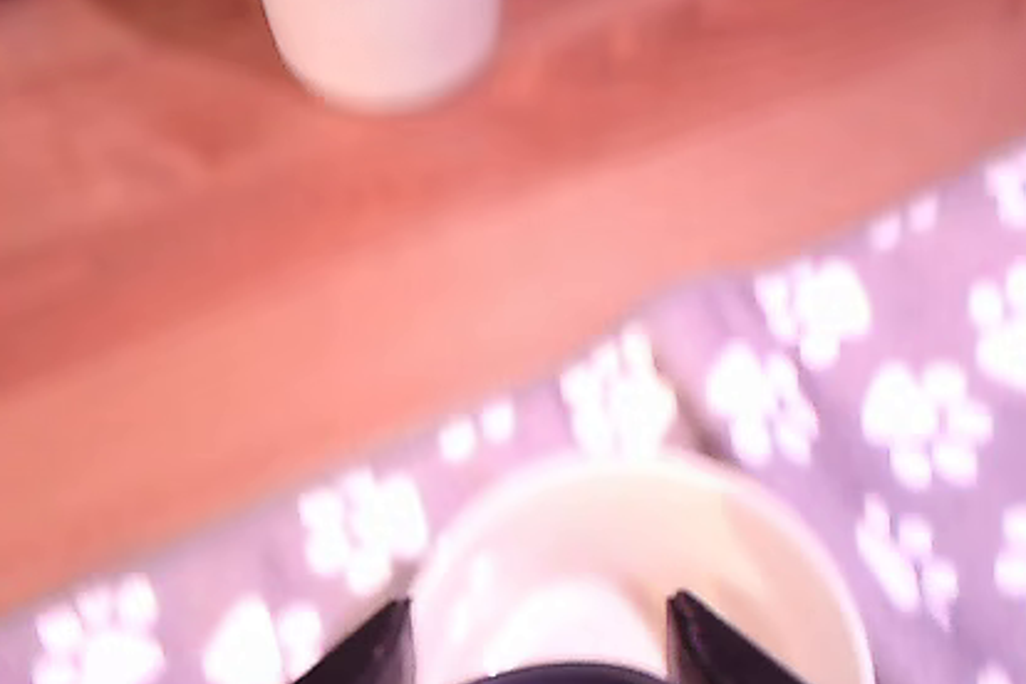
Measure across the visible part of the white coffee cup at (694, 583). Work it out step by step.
Actual size ≈ 7.7 cm
Opposite edges: (426, 569), (846, 592)
Size in the image = √((846 − 426)² + (592 − 569)²) = 421 px
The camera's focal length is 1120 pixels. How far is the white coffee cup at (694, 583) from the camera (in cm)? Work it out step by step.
Depth = focal length × actual size ÷ size in the image = 1120 × 7.7 ÷ 421 = 20.5 cm
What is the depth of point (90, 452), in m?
0.296
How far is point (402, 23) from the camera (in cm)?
30.4
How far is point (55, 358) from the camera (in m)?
0.308
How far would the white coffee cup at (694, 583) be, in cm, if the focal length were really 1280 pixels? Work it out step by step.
Depth = focal length × actual size ÷ size in the image = 1280 × 7.7 ÷ 421 = 23.4 cm
